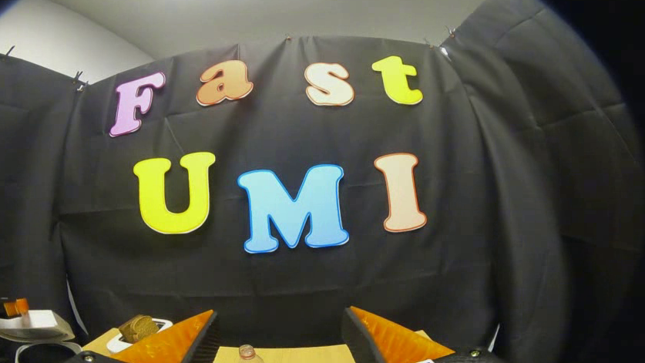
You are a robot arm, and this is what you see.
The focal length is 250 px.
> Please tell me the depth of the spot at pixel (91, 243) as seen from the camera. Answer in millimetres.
611
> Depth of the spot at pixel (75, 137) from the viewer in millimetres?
615
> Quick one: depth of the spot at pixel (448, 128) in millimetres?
941
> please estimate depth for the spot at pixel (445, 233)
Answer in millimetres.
830
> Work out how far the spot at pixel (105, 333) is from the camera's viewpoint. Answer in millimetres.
495
